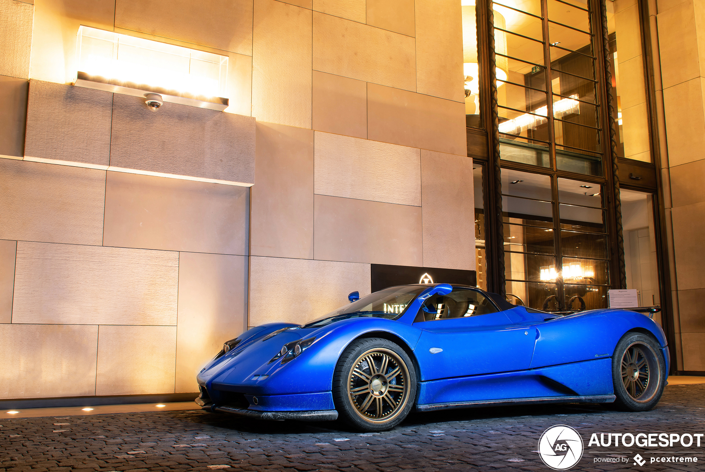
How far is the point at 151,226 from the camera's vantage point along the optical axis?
20.7 feet

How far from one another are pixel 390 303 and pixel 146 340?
302cm

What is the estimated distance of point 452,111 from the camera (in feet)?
28.5

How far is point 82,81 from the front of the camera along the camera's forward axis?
589 centimetres

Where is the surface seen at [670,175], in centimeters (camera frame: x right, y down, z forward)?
(628, -120, 1106)

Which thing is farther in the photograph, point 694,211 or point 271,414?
point 694,211

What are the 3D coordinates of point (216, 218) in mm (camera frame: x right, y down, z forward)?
(-1614, -205, 6664)

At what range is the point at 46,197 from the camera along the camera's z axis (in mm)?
5836

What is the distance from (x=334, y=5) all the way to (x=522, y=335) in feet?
17.9

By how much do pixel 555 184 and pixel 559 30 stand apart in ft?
10.9

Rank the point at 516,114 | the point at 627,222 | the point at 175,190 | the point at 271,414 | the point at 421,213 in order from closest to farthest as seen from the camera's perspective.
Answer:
the point at 271,414
the point at 175,190
the point at 421,213
the point at 516,114
the point at 627,222

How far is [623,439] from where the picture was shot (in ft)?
11.0

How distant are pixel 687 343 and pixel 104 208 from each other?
33.3ft

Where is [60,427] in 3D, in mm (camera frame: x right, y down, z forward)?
(-2047, 1343, 3930)

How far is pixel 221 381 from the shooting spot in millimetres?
3984

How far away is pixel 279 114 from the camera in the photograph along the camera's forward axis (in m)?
7.21

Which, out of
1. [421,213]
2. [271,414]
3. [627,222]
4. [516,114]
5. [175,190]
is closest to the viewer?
[271,414]

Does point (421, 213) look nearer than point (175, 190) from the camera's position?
No

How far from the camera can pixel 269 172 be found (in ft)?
23.0

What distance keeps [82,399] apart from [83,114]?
9.77 feet

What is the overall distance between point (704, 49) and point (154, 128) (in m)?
10.5

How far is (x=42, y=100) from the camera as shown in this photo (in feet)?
18.9

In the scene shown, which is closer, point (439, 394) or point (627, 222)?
point (439, 394)
